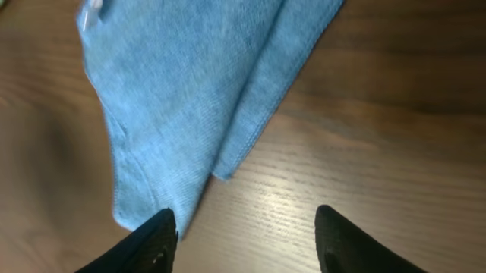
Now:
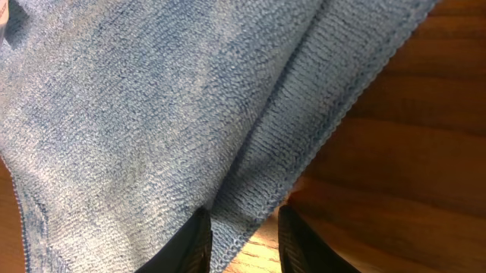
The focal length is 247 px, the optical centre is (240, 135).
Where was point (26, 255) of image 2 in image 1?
[114, 166]
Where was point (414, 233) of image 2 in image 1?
[357, 121]
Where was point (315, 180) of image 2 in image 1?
[297, 93]
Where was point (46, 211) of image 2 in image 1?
[127, 132]
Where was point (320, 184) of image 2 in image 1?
[300, 95]
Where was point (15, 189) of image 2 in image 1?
[106, 120]
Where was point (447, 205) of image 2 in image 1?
[376, 100]
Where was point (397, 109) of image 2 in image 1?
[346, 41]
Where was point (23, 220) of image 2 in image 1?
[111, 142]
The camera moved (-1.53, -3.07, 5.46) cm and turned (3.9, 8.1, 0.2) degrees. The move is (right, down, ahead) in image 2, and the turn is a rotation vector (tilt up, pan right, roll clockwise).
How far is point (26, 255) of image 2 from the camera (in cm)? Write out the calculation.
In image 1: (114, 166)
Lens distortion: small
Corrected for the turn = (114, 166) rotated by (-3.9, -8.1, -0.2) degrees = (65, 187)
Shift in y = 187 − 255 = -68 px
Pixels from centre = 187 − 135 = 52 px
Depth = (focal length × move down − pixels from centre × move ahead) / shift = (247 × (-3.07) − 52 × 5.46) / (-68) = (-758.29 − 283.92) / (-68) = -1042.21 / (-68) = 15.3 cm
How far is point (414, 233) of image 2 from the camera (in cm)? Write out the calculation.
In image 1: (357, 121)
Lens distortion: small
Corrected for the turn = (357, 121) rotated by (-3.9, -8.1, -0.2) degrees = (317, 138)
Shift in x = 317 − 414 = -97 px
Pixels from centre = 317 − 240 = 77 px
Depth = (focal length × move right − pixels from centre × move ahead) / shift = (247 × (-1.53) − 77 × 5.46) / (-97) = (-377.91 − 420.42) / (-97) = -798.33 / (-97) = 8.2 cm
